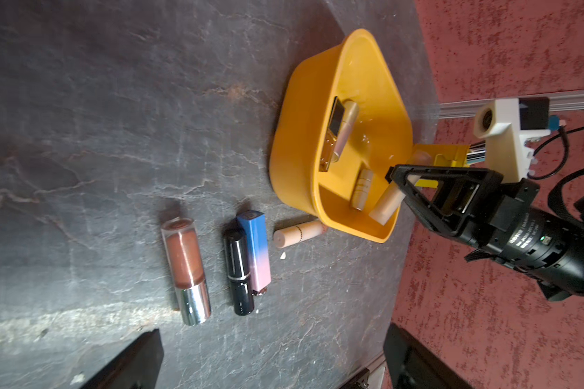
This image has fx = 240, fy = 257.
Input: Is the gripper's right side, from the camera's view, the side facing the silver cap at (194, 304)?
Output: No
Input: If a ripple spread out evenly in all directions from the camera, which object would it pass second, the silver cap at (194, 304) or the beige tube at (298, 235)?
Output: The beige tube
Input: If a robot mixed up left and right and fetched what it thought was the right one of the beige tube at (298, 235) and the pale beige lipstick at (387, 205) in this image, which would it bring, the pale beige lipstick at (387, 205) or the beige tube at (298, 235)?
Output: The beige tube
Input: Was the camera aimed too far left to have the pale beige lipstick at (387, 205) centred?
Output: Yes
Input: If the beige tube at (298, 235) is towed to the right on screen, is it being pulled toward the silver cap at (194, 304)?
Output: No
Input: A rope from the camera is just long enough to reach the beige tube at (298, 235). Would it reach the silver cap at (194, 304) too?
Output: Yes
